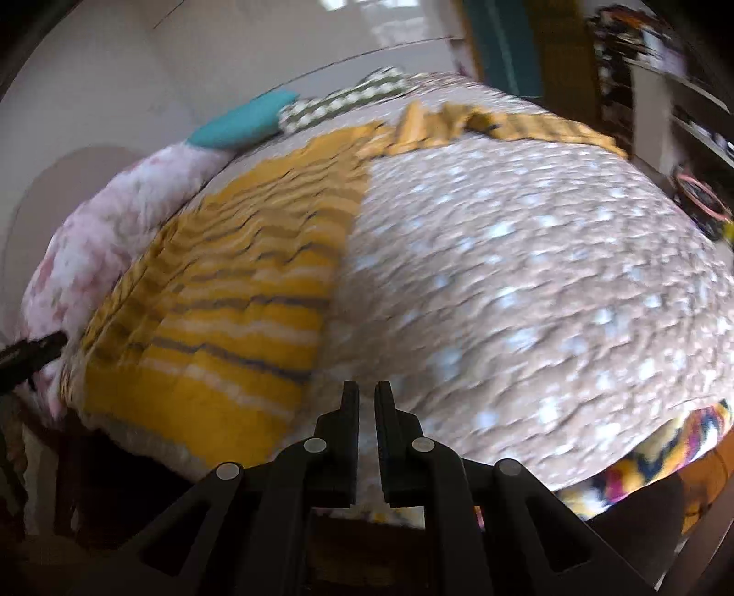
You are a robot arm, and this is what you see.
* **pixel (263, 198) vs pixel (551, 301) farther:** pixel (263, 198)
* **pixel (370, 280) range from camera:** 19.1 centimetres
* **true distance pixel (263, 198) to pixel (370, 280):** 25.8 centimetres
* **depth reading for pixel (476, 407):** 11.8 centimetres
